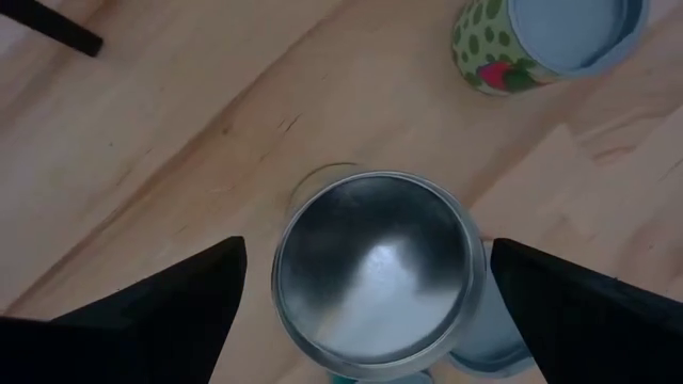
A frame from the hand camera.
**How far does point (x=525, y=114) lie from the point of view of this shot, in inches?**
About 8.3 in

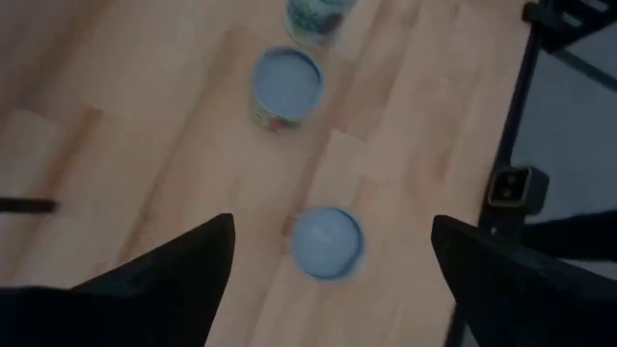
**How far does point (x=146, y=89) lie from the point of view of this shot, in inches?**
About 11.8 in

